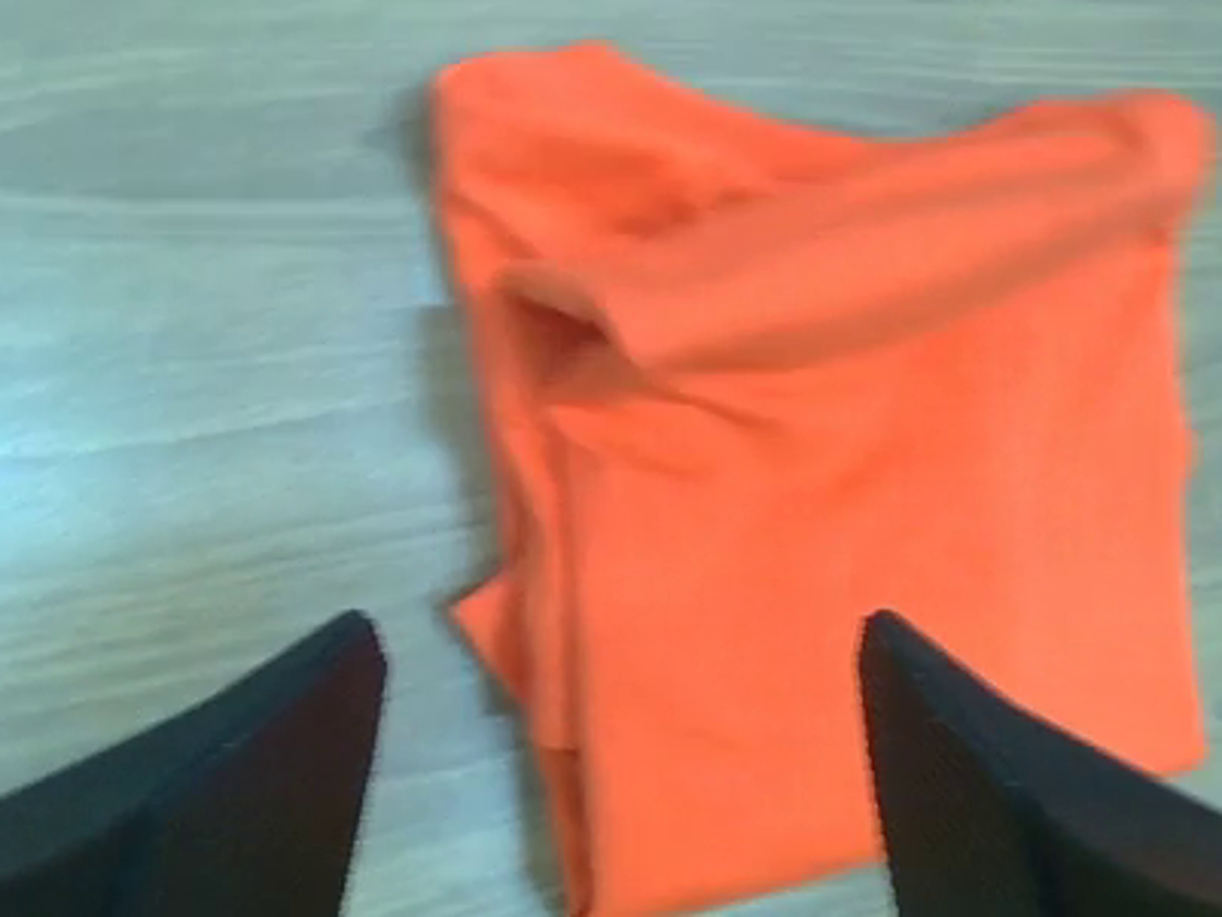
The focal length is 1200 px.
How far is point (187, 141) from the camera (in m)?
0.284
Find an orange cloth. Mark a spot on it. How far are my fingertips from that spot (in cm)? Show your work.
Where the fingertips would meet: pixel (617, 625), depth ≈ 14.9 cm
Orange cloth: pixel (815, 379), depth ≈ 34.9 cm
Forward = object depth - fingertip depth = 34.9 - 14.9 = 20.0 cm
Right of the fingertips ≈ 5.0 cm
Down from the fingertips ≈ -5.0 cm
Total distance = sqrt(forward^2 + right^2 + down^2) = sqrt(20.0^2 + 5.0^2 + (-5.0)^2) = 21.2 cm
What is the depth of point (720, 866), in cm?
32.1
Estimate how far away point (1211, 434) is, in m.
0.431
